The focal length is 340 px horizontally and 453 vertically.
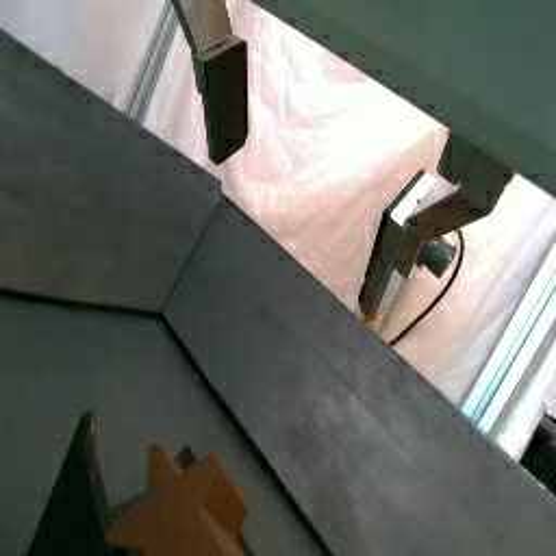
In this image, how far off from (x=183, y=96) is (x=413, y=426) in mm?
776

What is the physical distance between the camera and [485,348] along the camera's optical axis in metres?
0.470

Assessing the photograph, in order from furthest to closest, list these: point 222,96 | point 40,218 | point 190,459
point 40,218 > point 190,459 > point 222,96

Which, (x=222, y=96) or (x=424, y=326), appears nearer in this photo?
(x=222, y=96)

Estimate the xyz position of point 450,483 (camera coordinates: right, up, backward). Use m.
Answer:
(0.190, -0.162, -0.358)

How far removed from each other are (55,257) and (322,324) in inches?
12.92

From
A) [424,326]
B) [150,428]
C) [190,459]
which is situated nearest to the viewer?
[190,459]

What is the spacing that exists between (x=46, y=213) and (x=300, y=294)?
323 mm

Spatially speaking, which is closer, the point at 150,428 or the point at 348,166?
the point at 150,428

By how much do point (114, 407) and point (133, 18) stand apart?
889 mm

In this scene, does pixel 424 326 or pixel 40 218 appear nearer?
pixel 40 218

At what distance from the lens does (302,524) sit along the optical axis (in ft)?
1.134

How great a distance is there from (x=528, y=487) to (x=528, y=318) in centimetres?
16.1

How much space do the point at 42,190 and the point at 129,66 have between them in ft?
2.315

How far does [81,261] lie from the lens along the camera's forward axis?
0.390 metres

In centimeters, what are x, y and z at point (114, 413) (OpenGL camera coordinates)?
(-14.2, -9.0, -30.4)

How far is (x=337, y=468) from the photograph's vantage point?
1.200 ft

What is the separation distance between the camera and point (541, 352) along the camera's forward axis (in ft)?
1.383

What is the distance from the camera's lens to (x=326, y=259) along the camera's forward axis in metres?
0.594

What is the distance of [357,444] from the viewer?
0.380 m

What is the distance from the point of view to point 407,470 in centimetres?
36.4

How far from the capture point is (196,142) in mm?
819

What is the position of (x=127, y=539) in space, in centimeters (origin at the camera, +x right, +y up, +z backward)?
(-6.3, -8.5, -14.8)
